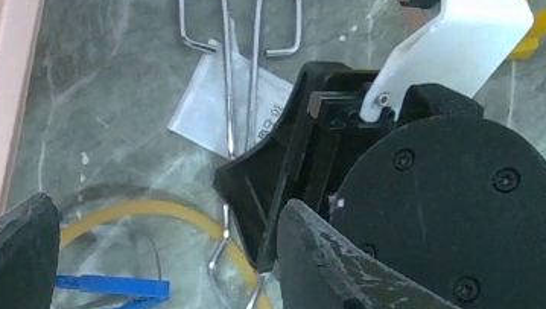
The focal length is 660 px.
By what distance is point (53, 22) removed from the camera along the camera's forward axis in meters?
0.35

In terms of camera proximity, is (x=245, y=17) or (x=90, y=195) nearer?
(x=90, y=195)

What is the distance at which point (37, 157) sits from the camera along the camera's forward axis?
343 mm

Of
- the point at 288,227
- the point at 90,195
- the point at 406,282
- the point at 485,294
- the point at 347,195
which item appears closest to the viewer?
the point at 406,282

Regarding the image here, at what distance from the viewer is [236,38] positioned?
1.270 ft

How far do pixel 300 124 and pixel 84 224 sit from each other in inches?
5.65

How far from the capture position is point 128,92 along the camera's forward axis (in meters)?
0.36

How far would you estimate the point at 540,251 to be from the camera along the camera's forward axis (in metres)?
0.15

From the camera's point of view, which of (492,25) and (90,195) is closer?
(492,25)

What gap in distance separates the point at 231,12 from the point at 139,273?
6.29 inches

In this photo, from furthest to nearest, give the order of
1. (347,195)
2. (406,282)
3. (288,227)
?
(347,195), (288,227), (406,282)

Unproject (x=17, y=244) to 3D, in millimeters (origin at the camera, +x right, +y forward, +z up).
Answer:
(-44, 109, -16)

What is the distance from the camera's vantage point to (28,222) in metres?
0.12

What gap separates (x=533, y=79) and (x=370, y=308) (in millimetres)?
410

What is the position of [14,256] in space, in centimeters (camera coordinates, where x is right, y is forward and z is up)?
(-4.3, 10.6, -1.7)

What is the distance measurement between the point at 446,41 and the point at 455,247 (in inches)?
4.10

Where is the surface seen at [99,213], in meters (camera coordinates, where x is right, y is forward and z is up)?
(-0.095, 0.351, -0.032)

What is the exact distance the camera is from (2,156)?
19.9cm

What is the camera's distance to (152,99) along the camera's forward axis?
0.37 m

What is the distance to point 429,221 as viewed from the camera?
0.17m

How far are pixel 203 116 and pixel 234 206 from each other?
0.07 meters

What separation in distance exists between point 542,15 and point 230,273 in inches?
9.47

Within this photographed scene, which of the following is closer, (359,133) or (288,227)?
(288,227)
